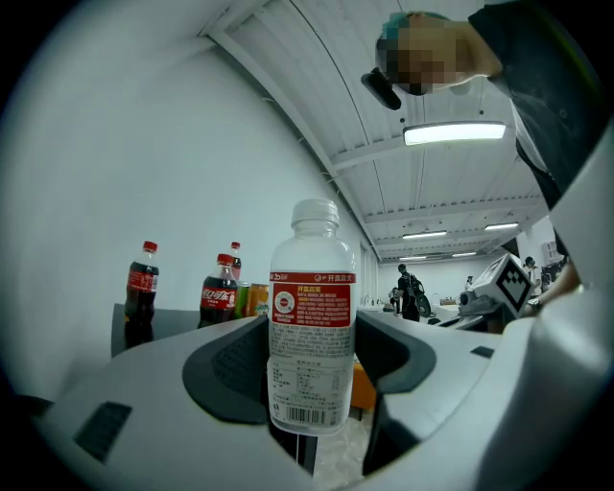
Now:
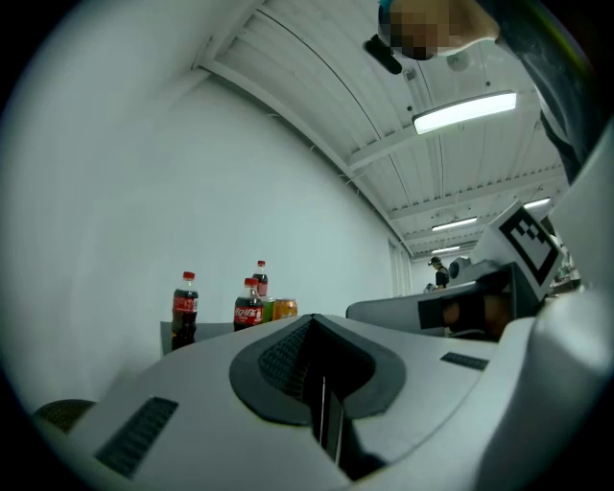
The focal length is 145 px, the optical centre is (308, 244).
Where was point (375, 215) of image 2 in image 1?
[351, 217]
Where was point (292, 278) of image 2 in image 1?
[264, 269]
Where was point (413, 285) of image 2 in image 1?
[379, 288]
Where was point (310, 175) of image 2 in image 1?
[294, 166]
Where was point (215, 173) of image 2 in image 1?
[197, 145]
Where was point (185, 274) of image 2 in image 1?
[146, 244]
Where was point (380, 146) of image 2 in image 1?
[367, 151]
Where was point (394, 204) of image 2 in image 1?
[370, 209]
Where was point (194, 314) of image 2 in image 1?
[152, 294]
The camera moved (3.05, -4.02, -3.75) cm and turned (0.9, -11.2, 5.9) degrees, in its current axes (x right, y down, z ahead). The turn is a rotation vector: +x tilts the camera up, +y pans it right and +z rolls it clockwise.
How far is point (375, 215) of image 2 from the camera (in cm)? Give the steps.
Same point in image 1: (351, 217)
Lens distortion: small
With the camera's turn undone = (351, 217) rotated by (-0.9, 11.2, -5.9) degrees = (381, 211)
Shift in x = 381 − 375 = 6 px, too small to triangulate
Depth ≈ 277.4 cm
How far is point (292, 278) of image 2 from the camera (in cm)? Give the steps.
Same point in image 1: (264, 269)
Lens distortion: small
With the camera's turn undone = (264, 269) rotated by (-0.9, 11.2, -5.9) degrees = (296, 273)
Shift in y = 273 − 278 = -5 px, too small to triangulate
Depth ≈ 101.7 cm
